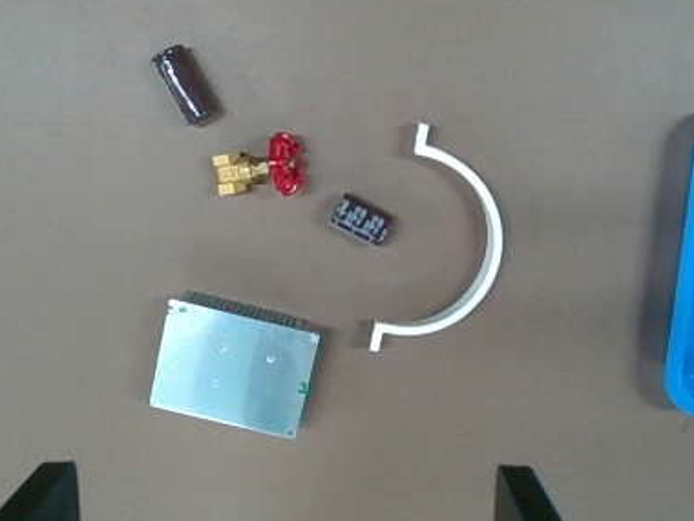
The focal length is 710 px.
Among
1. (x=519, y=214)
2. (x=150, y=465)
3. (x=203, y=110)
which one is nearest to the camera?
(x=203, y=110)

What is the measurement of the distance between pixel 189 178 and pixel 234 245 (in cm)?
7.1

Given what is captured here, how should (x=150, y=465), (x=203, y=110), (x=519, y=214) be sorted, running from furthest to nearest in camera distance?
(x=150, y=465), (x=519, y=214), (x=203, y=110)

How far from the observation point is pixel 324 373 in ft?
2.107

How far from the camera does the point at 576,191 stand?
0.610m

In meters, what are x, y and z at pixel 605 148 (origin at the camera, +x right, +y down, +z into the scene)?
(0.219, -0.095, 0.603)

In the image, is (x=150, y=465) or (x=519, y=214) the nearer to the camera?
(x=519, y=214)

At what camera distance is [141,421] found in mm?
651

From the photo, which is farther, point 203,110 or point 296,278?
point 296,278

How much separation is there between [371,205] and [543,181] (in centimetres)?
14.8

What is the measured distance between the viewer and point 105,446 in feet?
2.152

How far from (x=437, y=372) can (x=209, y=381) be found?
0.663 feet

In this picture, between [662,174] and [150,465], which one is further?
[150,465]

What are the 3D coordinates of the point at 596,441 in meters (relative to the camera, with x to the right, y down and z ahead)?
(0.227, 0.165, 0.656)

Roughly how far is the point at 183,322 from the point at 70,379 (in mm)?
137

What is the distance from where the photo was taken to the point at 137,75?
1.935 feet

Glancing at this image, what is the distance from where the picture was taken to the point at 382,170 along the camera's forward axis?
1.989 feet

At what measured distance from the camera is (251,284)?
2.054 feet

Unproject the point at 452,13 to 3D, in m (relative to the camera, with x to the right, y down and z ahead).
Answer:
(0.087, -0.204, 0.580)

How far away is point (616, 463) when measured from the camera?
0.660 m

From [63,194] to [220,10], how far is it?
0.210 meters

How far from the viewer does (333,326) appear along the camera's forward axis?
634mm

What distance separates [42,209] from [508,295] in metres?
0.416
